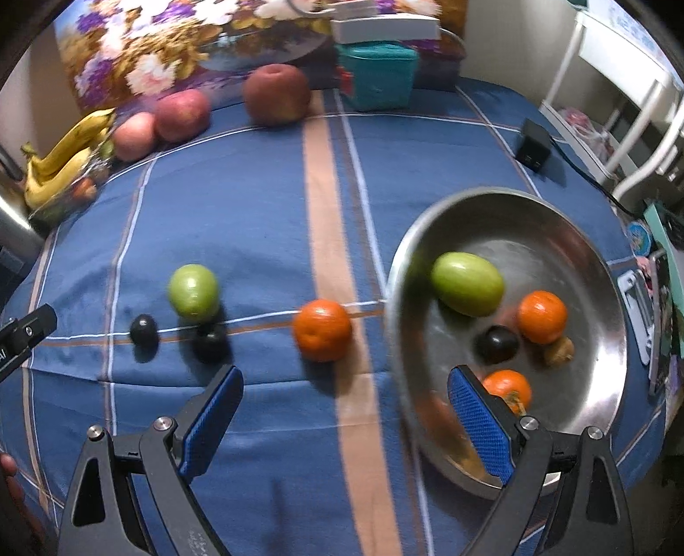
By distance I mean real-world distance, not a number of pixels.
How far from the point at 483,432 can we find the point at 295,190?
21.1cm

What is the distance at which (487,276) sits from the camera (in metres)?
0.15

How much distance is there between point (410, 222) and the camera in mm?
204

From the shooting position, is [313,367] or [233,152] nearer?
[313,367]

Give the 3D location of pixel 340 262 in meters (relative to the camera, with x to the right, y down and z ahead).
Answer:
(-0.001, -0.011, 0.189)

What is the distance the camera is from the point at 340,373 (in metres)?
0.16

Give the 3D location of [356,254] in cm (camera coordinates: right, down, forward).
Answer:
(1.0, -1.7, 19.2)

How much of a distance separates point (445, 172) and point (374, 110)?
12.4 cm

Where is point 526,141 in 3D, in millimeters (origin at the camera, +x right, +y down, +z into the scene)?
(207, -159, 222)

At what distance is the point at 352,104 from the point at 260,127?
0.11 m

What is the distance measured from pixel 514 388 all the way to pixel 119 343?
0.30 metres

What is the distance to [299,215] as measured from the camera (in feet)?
0.67

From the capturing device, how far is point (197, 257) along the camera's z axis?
7.62 inches

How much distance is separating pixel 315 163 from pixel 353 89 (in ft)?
0.40

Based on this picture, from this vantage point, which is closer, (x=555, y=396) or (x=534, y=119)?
(x=555, y=396)

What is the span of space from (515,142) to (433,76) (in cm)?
15.1

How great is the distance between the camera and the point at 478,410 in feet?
0.25

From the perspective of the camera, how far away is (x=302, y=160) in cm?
23.1

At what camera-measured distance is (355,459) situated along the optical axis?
0.14m

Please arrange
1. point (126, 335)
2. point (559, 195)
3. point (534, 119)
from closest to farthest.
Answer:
point (126, 335) < point (559, 195) < point (534, 119)

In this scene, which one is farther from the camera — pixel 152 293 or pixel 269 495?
pixel 152 293

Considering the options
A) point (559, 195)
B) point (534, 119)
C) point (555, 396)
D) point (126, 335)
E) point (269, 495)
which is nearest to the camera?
point (269, 495)

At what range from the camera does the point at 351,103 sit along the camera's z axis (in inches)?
10.88
